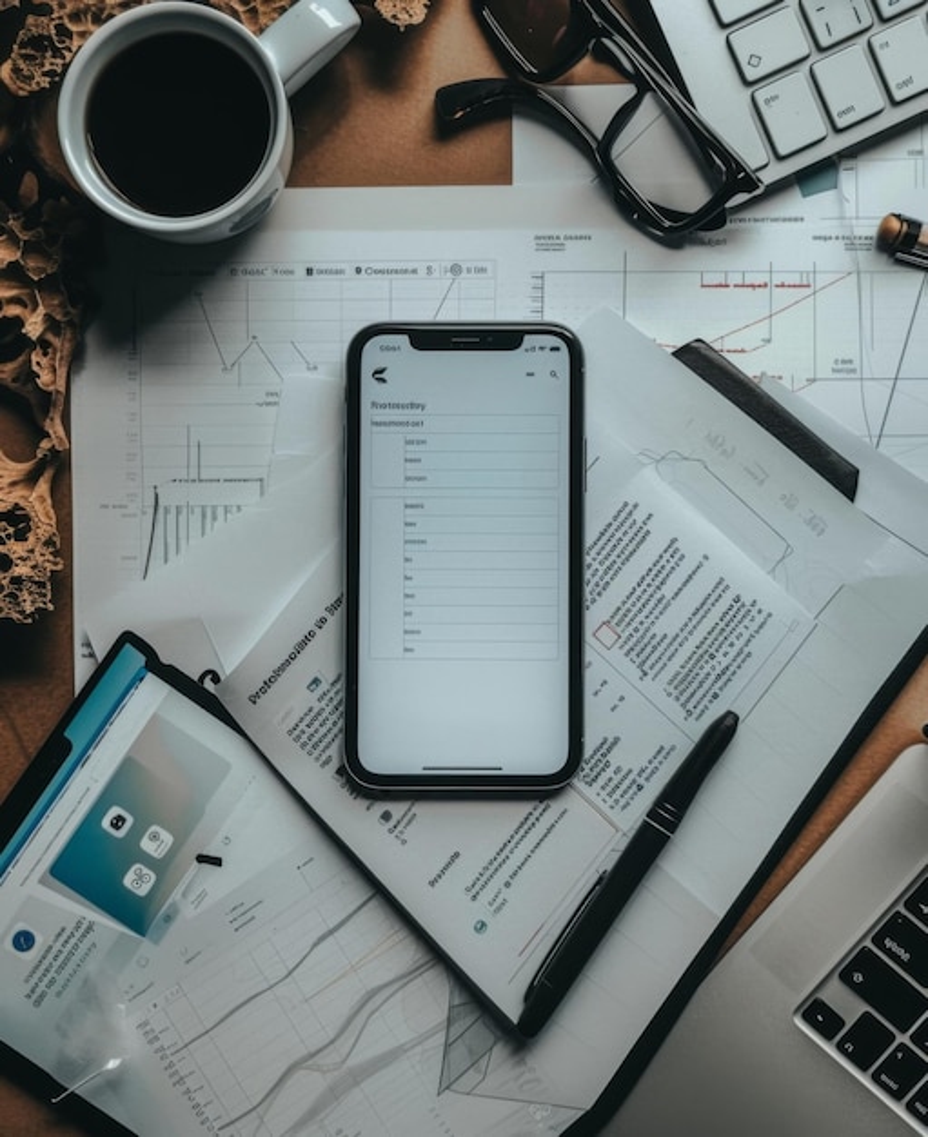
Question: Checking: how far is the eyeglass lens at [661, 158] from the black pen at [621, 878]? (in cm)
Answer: Roughly 22 cm.

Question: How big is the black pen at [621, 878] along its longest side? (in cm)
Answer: Roughly 12 cm.

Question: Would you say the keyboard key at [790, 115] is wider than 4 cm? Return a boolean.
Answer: False

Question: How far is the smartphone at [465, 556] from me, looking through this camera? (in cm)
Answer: Roughly 51 cm.

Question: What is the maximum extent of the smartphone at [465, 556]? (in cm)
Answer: Roughly 14 cm.

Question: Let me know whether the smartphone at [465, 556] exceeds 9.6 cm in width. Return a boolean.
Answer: False

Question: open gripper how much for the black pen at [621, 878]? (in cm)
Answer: Roughly 1 cm.

